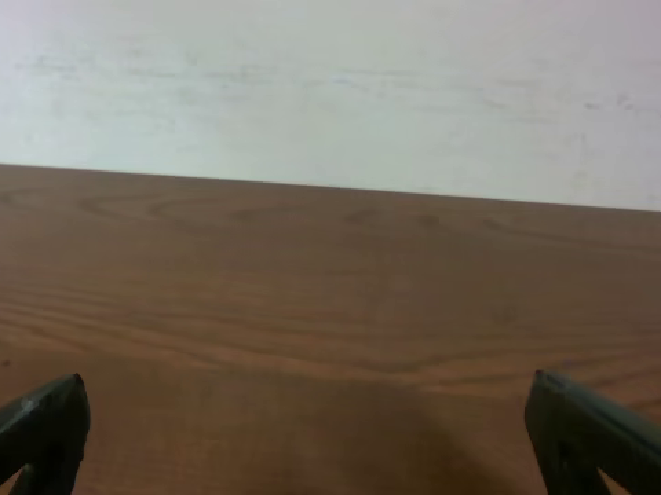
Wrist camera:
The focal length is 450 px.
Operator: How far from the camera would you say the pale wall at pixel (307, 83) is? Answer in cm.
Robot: Looks like 54.4cm.
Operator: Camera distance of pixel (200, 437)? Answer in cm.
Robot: Maybe 26.8cm.
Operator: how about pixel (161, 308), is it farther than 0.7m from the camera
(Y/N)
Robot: N
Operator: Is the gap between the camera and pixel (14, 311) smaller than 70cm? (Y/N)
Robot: Y
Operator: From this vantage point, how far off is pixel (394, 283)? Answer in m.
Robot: Roughly 0.423m from the viewpoint.
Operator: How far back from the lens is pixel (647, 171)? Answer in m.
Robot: 0.573m or so.
